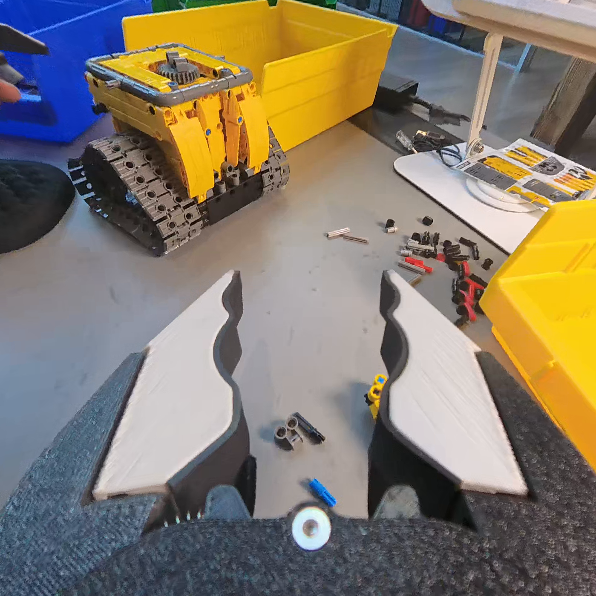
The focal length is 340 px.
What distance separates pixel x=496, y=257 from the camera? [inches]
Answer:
12.3 inches
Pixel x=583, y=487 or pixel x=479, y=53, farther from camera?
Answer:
Pixel x=479, y=53
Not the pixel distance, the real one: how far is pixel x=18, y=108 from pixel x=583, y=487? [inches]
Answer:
20.4 inches
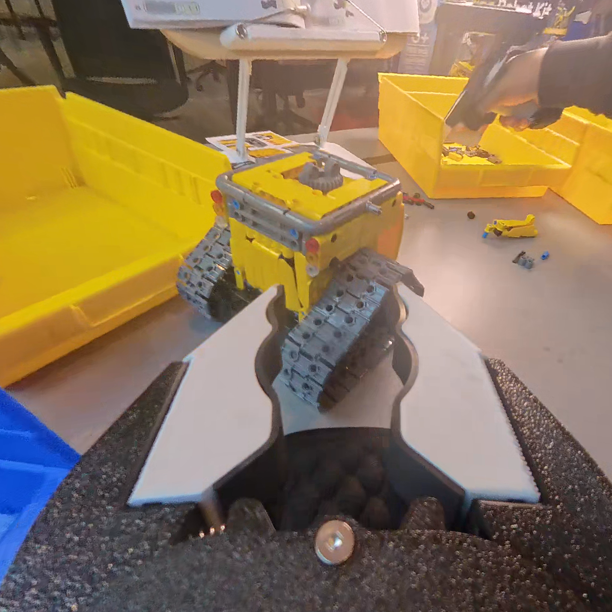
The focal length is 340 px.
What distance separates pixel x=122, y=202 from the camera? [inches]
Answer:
16.8 inches
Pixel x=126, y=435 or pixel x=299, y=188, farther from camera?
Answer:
Pixel x=299, y=188
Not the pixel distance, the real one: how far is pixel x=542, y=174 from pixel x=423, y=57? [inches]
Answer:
13.7 inches
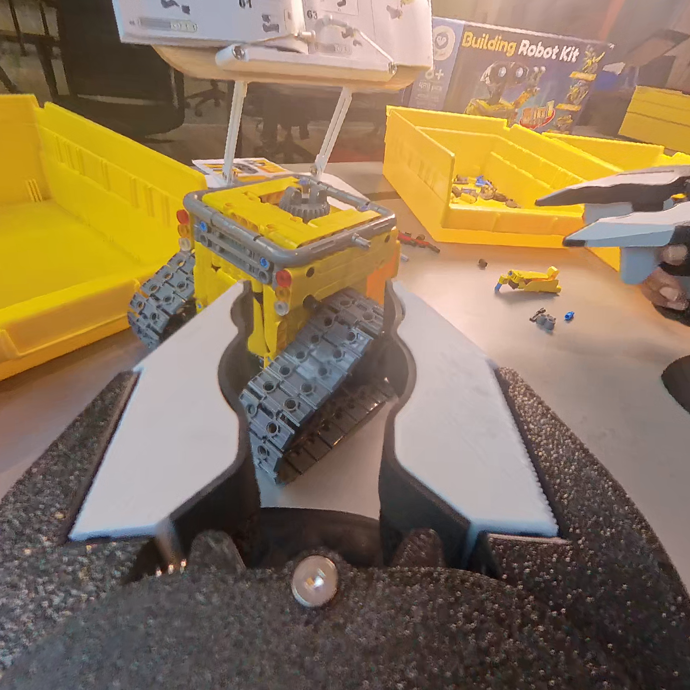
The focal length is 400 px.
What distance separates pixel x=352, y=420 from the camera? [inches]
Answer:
9.9 inches
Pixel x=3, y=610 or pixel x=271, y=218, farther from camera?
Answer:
Pixel x=271, y=218
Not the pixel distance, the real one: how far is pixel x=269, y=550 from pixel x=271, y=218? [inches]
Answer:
6.0 inches
